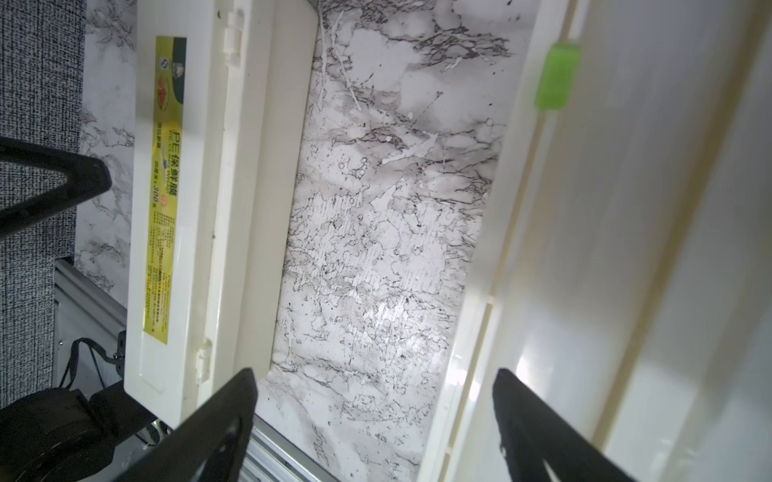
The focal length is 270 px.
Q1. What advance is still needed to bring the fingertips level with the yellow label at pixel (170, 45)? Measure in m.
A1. 0.149 m.

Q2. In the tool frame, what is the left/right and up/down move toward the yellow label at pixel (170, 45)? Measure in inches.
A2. 5.5 in left and 4.5 in up.

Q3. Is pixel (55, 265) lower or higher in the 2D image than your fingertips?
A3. Higher.

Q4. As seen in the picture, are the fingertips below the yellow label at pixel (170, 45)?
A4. Yes.

